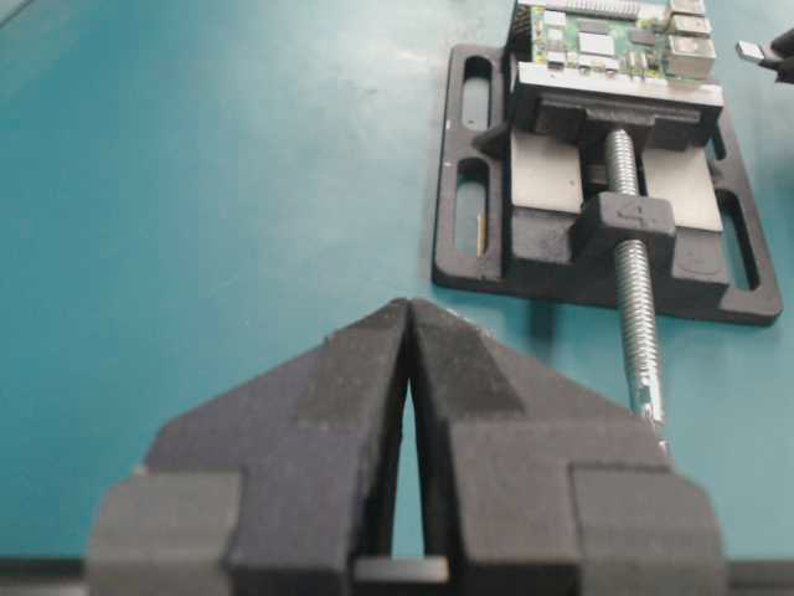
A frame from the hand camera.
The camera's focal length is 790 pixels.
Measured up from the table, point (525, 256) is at 3 cm.
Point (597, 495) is 23 cm above the table.
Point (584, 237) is 4 cm above the table.
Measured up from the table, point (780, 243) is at 0 cm.
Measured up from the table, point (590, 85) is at 6 cm.
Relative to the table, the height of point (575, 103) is 5 cm.
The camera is 28 cm above the table.
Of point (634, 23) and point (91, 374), point (91, 374) is lower.
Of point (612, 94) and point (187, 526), point (612, 94) is lower.
